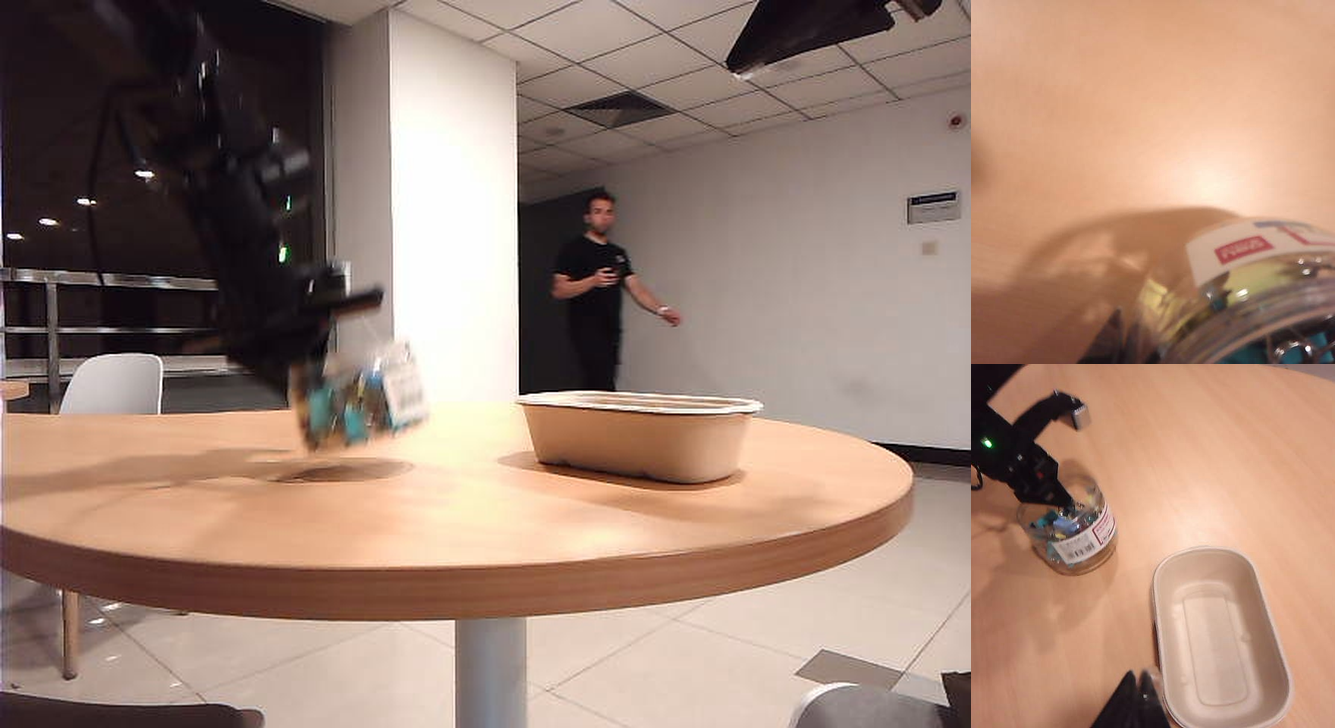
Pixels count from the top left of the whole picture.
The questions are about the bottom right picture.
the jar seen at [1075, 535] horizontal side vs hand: left
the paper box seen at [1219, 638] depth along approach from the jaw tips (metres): 0.21
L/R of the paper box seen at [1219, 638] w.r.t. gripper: right
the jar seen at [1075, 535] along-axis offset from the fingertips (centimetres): 27
